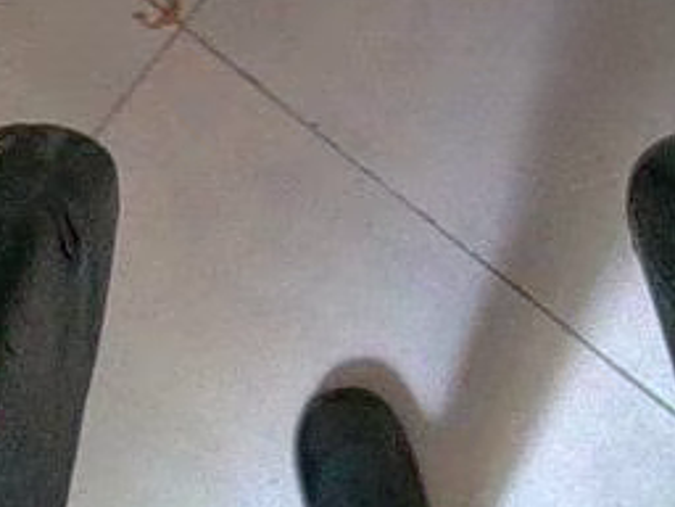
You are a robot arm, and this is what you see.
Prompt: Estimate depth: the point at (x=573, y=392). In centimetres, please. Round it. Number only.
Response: 68

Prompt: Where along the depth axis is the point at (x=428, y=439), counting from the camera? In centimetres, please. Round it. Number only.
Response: 68

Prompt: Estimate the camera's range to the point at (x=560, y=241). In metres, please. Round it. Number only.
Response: 0.67

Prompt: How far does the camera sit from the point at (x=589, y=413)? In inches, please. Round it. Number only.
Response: 27

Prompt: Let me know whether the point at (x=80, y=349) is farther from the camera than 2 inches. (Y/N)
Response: Y

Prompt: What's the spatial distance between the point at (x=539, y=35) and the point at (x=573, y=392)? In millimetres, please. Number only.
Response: 218

